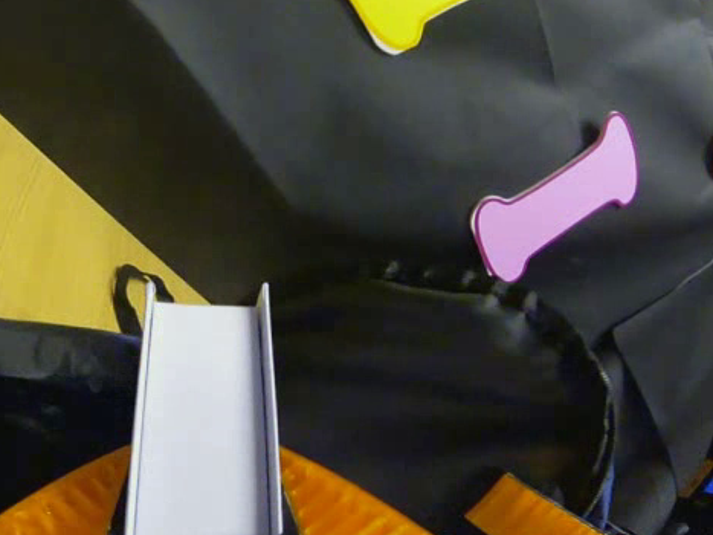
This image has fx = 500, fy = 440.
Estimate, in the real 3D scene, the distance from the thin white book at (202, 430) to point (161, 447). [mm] 12 millimeters
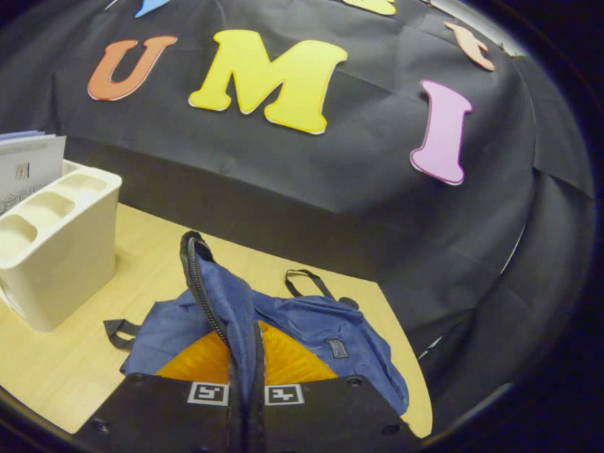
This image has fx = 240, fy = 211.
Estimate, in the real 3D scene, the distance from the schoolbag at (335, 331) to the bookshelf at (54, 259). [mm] 408 millimeters
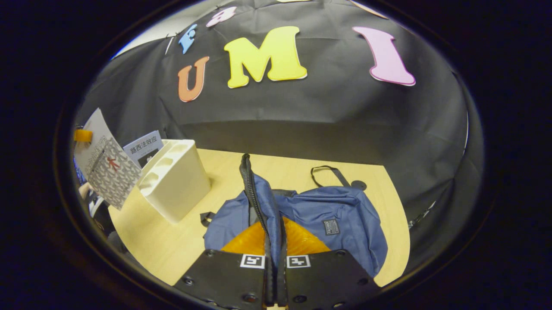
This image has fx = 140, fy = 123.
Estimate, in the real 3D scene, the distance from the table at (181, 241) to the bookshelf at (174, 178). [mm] 201 millimeters
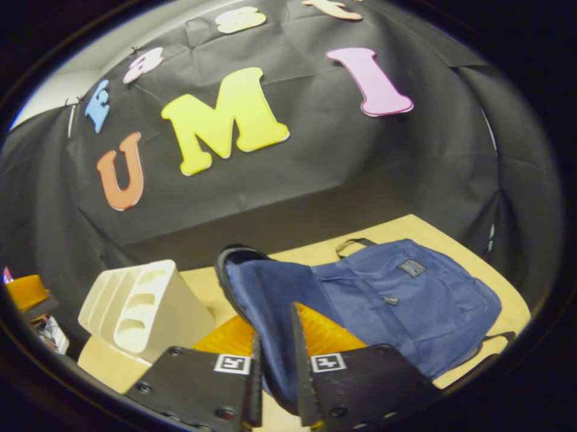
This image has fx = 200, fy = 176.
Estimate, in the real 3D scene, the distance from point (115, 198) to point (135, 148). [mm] 250 millimeters
